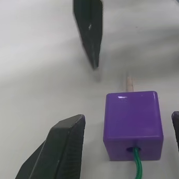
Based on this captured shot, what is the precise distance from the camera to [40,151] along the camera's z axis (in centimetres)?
6.7

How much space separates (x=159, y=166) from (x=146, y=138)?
0.03 meters

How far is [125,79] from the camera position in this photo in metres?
0.15

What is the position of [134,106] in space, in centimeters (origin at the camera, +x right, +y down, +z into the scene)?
(2.3, 0.9, 10.4)

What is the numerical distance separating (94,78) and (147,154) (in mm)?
74

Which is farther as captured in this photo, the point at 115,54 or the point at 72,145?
the point at 115,54

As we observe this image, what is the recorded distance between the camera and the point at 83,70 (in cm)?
16.5

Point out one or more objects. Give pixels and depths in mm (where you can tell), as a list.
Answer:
- purple block (133, 120): 98 mm
- green lace (139, 173)

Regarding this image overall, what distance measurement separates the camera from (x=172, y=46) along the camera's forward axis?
164 mm

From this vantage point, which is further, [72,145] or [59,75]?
[59,75]

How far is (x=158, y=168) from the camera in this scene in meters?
0.10

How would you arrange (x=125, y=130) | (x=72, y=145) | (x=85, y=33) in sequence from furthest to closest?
(x=85, y=33) → (x=125, y=130) → (x=72, y=145)

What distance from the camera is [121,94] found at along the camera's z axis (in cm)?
11.1

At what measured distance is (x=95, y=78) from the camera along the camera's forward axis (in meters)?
0.16

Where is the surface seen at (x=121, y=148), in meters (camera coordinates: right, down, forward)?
(0.016, 0.029, 0.100)

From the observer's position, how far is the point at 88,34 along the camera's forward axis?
13.6 centimetres

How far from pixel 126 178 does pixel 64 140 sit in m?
0.05

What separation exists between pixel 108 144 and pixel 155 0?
0.18m
